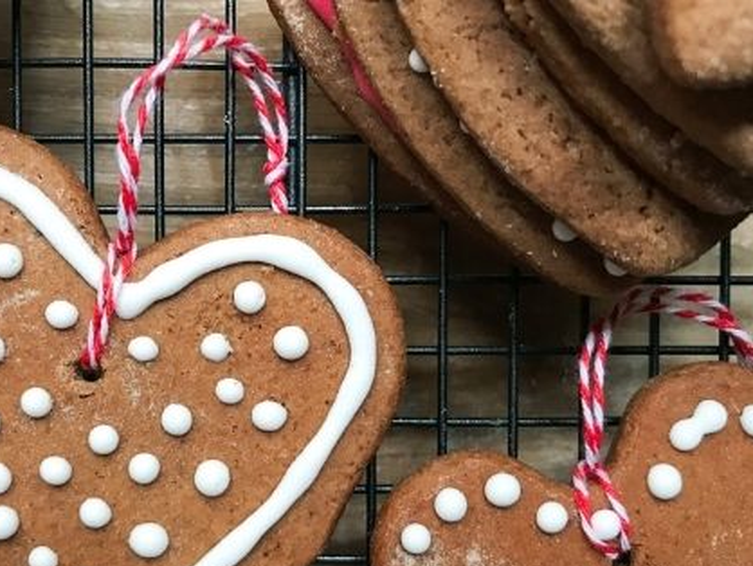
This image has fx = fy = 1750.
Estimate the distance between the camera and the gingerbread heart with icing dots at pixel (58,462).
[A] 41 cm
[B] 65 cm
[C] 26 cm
C
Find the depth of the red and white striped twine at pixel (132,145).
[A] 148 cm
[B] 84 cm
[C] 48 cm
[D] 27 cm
D
